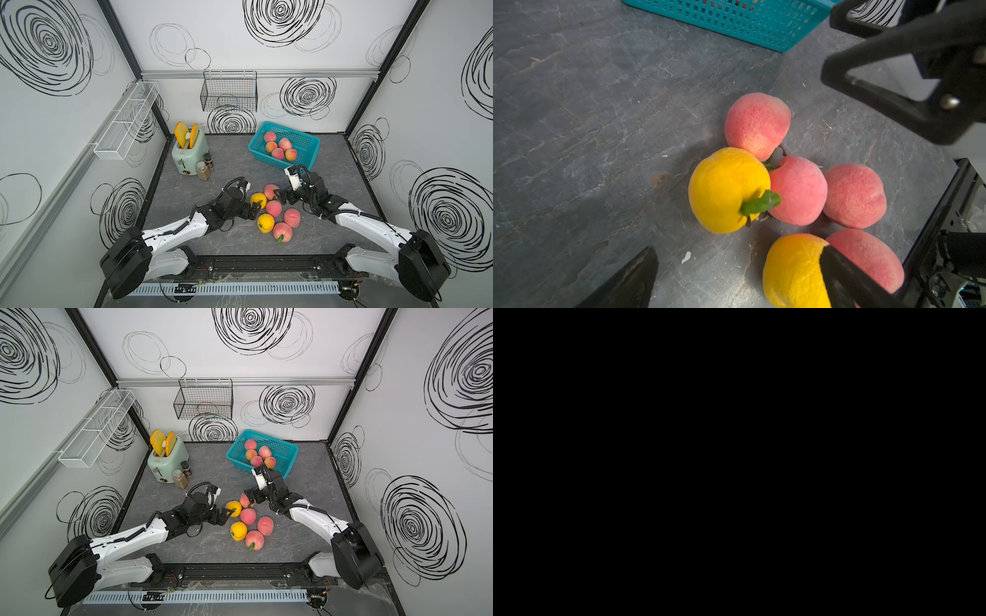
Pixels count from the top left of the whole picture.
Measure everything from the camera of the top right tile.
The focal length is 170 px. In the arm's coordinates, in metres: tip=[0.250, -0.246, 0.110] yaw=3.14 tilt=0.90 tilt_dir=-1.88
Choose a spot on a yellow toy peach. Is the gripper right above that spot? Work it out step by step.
Yellow toy peach: at (729, 190)
Spot straight below the gripper: (703, 240)
Error right in the image ~ 0.007 m
Error up in the image ~ 0.039 m
Image right, in the arm's axes = (cos(yaw), sin(yaw)) = (cos(3.14), sin(3.14)) = (-1.000, 0.002)
Image up, in the arm's axes = (-sin(yaw), cos(yaw)) = (-0.002, -1.000)
Move = error right * image right + error up * image up = 0.007 * (-1.000, 0.002) + 0.039 * (-0.002, -1.000) = (-0.007, -0.039) m
Goal = tip + move = (0.250, -0.246) + (-0.007, -0.039) = (0.243, -0.285) m
Distance to move = sqrt((-0.007)**2 + (-0.039)**2) = 0.040 m
Lined up (within 0.02 m)? 0.040 >= 0.02, so no
